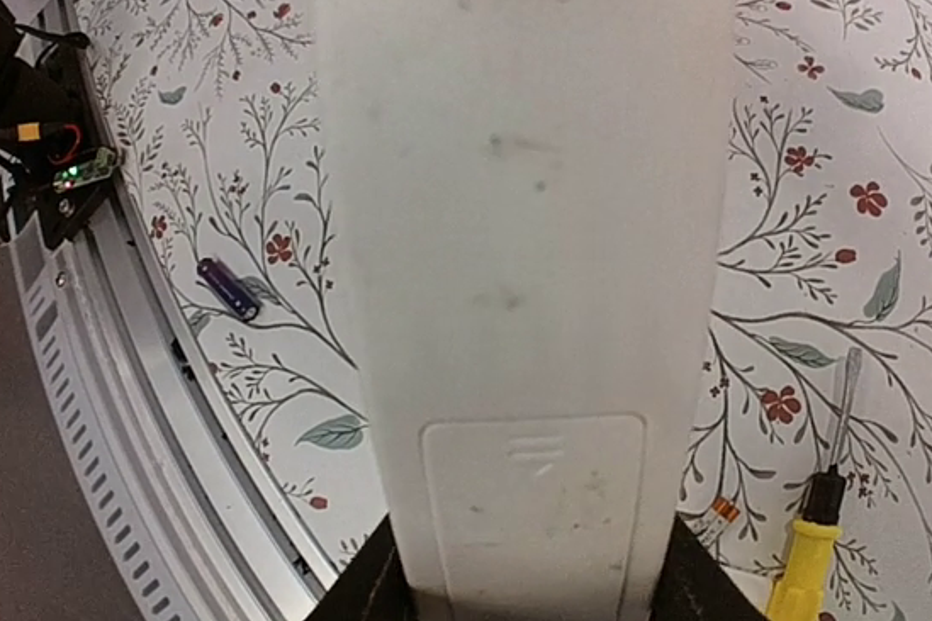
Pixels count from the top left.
Suppose the blue battery at (x=226, y=287) is slid to the left in the camera's view while the gripper stays still. Relative to the gripper, is the blue battery at (x=226, y=287) moving toward it or away from it?
away from it
Is the blue battery at (x=226, y=287) the wrong answer to 'which is more to the left in this image, the blue battery at (x=226, y=287) or the remote control?'
no
After mirroring the image top-to-bottom, which would appear higher, the blue battery at (x=226, y=287) or the remote control?
the blue battery
